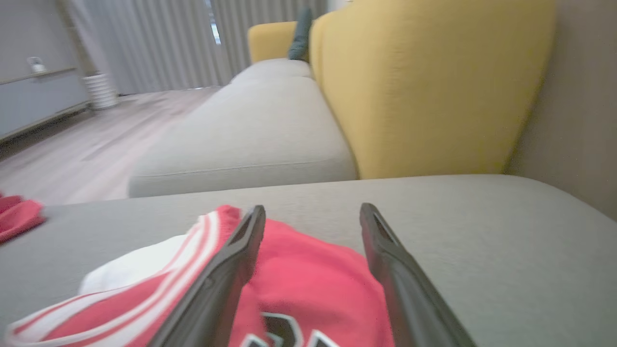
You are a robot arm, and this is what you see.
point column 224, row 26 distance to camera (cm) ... 304.6
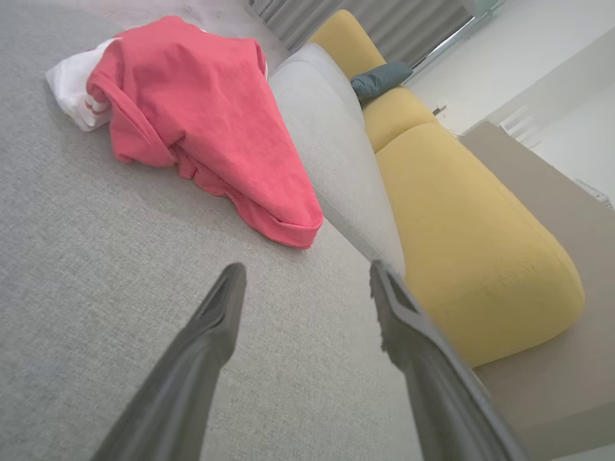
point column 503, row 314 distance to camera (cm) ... 73.7
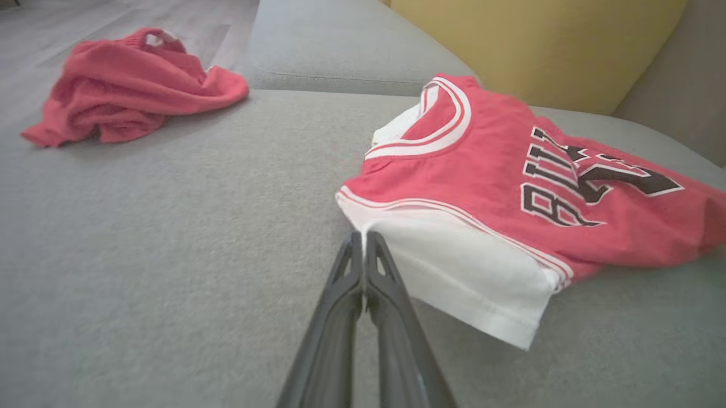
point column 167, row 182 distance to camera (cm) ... 21.2
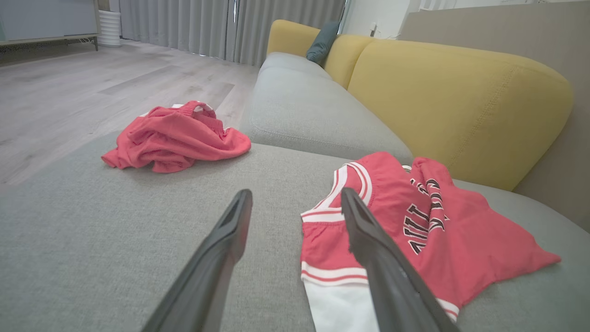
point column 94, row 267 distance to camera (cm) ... 18.2
